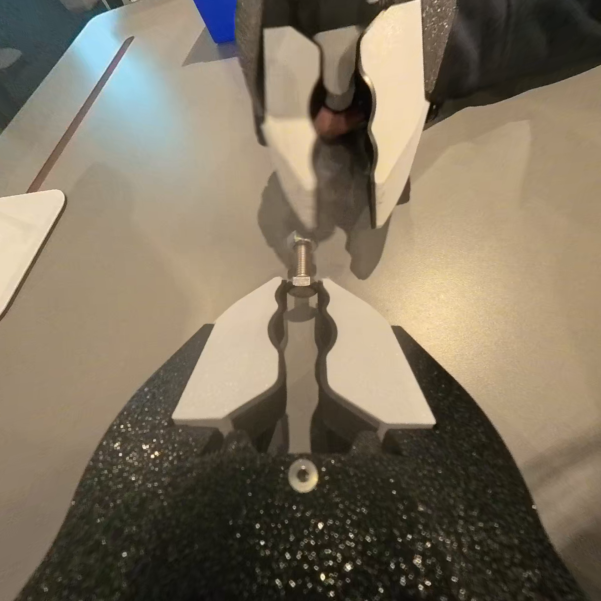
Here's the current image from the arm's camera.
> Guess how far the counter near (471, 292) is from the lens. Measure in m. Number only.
0.142
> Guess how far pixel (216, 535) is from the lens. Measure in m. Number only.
0.042
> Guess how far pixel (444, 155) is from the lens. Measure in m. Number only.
0.183
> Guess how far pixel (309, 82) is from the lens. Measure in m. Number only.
0.119
